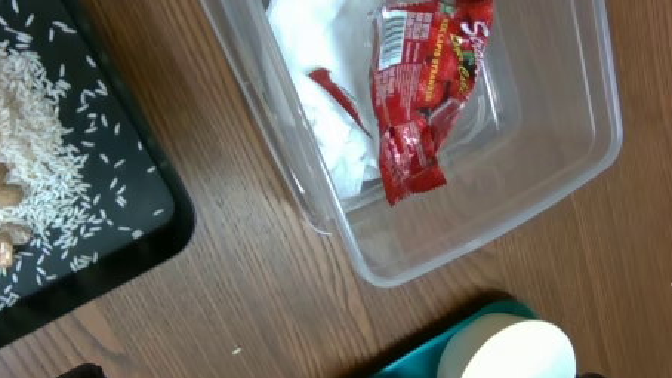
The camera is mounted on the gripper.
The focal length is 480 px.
If someone pokes the right side of the rice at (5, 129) from the camera's perspective, does it slide closer or farther with respect to the red snack wrapper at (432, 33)?
farther

Would moving the gripper leftward in the image take it from the rice toward the red snack wrapper?
no

